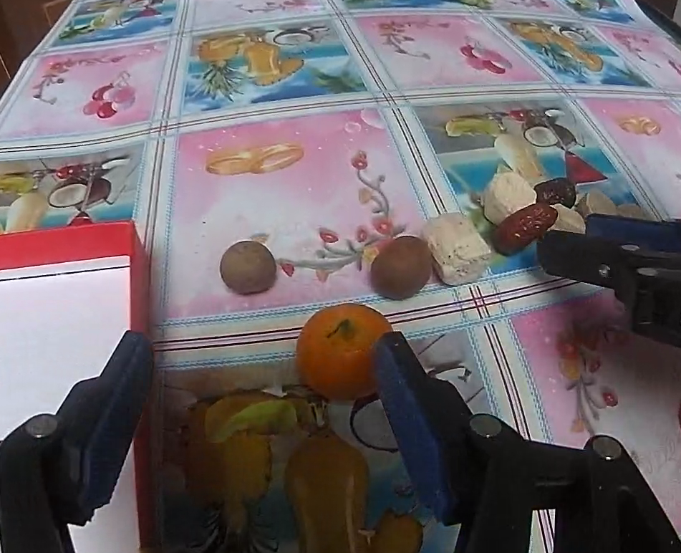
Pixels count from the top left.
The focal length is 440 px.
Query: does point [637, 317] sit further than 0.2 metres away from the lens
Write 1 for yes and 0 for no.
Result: 0
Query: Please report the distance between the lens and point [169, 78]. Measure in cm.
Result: It's roughly 28.3 centimetres from the lens.
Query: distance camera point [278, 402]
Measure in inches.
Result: The camera is 6.3 inches from point [278, 402].
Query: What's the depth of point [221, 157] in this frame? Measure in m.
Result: About 0.233 metres.
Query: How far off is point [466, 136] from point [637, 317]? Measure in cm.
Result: Close to 16.6 centimetres.
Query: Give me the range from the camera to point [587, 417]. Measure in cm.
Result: I'd estimate 15.5 centimetres.
